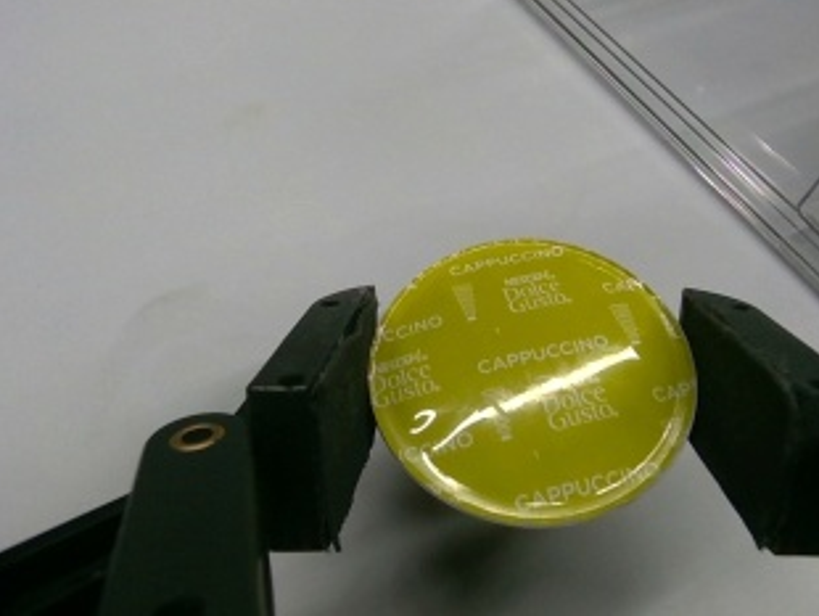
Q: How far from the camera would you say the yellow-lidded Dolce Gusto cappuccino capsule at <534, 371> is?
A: 9.1 centimetres
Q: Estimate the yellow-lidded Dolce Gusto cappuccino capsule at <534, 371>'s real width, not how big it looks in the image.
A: 5.1 centimetres
